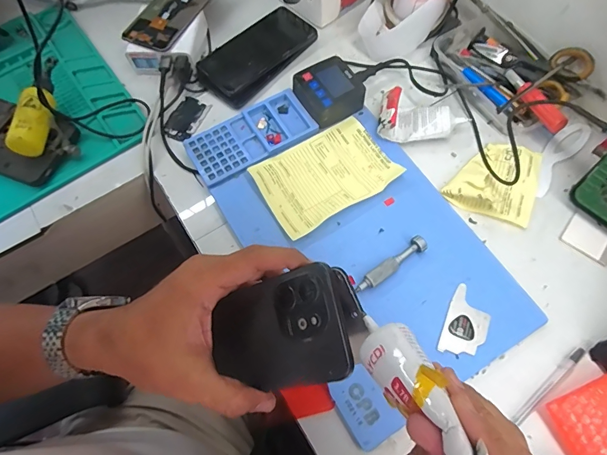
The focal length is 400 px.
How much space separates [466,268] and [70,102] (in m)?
0.531

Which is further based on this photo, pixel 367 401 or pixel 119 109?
pixel 119 109

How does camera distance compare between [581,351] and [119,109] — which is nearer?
[581,351]

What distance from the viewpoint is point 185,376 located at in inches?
10.11

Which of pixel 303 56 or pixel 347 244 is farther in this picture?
pixel 303 56

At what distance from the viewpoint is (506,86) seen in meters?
0.493

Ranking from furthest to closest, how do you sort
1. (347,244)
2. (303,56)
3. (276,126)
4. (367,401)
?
(303,56) → (276,126) → (347,244) → (367,401)

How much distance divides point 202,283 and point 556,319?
0.353m

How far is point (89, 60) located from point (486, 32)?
537mm

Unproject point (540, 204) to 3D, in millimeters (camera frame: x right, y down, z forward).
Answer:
(269, -27, 451)

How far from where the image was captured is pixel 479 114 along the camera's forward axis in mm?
504

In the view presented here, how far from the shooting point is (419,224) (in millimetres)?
438

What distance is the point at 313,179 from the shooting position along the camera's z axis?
45.7 centimetres

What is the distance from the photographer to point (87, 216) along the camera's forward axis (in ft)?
1.553

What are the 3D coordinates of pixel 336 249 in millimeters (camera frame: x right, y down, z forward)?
(36, 24, 428)

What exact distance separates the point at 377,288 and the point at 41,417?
1.382ft

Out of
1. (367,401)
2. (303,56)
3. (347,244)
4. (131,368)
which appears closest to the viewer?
(131,368)

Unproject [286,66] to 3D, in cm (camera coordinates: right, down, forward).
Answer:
(-2.2, -21.5, 53.0)

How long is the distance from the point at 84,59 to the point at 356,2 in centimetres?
38.7

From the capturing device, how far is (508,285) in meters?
0.410

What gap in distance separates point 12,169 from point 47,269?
0.126 m

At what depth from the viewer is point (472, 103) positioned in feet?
1.652

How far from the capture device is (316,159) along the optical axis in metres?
0.467
